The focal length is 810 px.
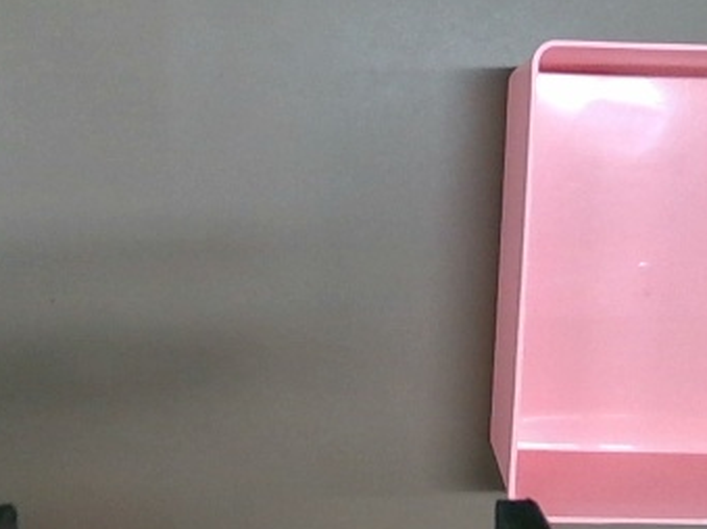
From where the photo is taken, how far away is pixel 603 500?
0.584m

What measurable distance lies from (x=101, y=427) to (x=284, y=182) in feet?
0.800

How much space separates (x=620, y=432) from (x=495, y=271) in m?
0.164

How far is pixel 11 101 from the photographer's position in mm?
589

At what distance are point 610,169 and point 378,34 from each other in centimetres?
20.3

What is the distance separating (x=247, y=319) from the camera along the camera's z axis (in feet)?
2.056

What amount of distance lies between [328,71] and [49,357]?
12.21 inches

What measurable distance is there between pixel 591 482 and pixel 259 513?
0.842 ft

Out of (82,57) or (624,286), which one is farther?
(624,286)

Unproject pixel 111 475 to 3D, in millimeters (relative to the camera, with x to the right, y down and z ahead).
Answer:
(-193, 169, 644)

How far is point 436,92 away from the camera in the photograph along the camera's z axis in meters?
0.603

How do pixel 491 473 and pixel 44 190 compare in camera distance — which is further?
pixel 491 473

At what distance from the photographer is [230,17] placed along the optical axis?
0.587 meters

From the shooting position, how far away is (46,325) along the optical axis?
2.035 ft

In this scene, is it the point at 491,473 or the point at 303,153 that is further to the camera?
the point at 491,473

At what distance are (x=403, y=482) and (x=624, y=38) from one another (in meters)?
0.382

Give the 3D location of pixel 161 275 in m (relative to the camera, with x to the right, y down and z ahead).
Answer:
(-0.148, 0.009, 0.618)

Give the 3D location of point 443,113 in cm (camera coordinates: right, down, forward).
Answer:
(6.7, -11.4, 60.6)

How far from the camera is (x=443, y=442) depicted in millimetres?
651

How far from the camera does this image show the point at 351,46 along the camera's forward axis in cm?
59.4

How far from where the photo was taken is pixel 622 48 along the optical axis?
51.0 centimetres
